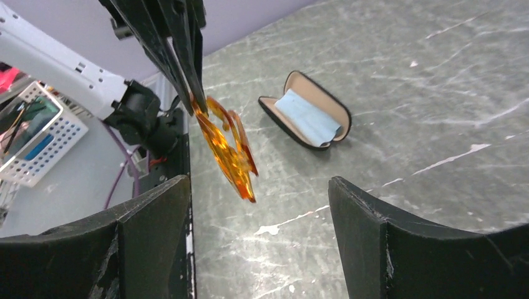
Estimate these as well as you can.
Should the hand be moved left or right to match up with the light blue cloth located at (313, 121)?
right
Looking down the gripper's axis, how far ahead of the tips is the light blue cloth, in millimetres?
236 millimeters
